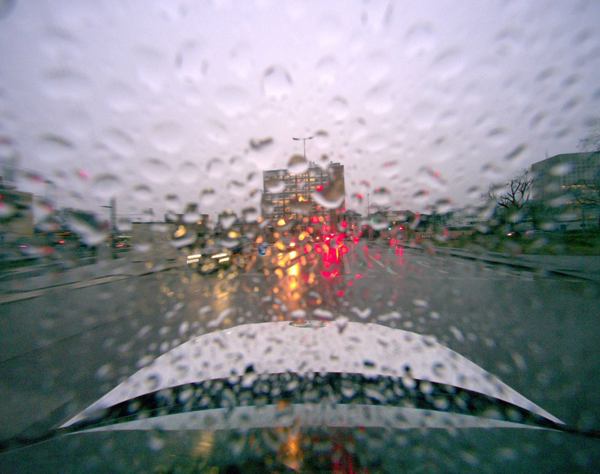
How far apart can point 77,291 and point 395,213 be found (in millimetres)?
41731

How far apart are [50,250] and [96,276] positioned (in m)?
3.91

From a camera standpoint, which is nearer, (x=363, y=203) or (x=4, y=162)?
(x=4, y=162)

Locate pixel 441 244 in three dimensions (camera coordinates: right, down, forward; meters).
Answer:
(15.72, 0.97, 25.70)

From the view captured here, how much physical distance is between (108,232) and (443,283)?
83.0 ft

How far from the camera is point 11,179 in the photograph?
7.01m

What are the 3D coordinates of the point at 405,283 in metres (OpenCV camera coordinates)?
(3.20, 1.48, 7.08)

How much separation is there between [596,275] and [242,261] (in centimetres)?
1297

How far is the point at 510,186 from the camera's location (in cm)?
3592

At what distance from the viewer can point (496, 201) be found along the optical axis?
36.7 metres

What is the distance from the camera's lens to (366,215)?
42448 millimetres

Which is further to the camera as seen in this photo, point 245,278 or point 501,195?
point 501,195

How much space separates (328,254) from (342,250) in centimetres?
333

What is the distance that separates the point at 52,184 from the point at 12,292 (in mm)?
7299

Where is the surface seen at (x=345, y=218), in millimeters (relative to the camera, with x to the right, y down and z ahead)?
(9165, -3786, 50299)

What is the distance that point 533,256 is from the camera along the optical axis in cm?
1250

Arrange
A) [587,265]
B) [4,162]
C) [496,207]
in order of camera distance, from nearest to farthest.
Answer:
[4,162], [587,265], [496,207]

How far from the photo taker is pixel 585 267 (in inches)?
343

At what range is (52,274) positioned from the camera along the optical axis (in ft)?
36.4

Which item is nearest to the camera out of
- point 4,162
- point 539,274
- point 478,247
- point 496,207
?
point 4,162

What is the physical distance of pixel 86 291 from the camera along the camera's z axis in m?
7.35

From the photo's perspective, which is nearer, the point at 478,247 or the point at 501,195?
the point at 478,247

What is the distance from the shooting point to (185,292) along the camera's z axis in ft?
21.0
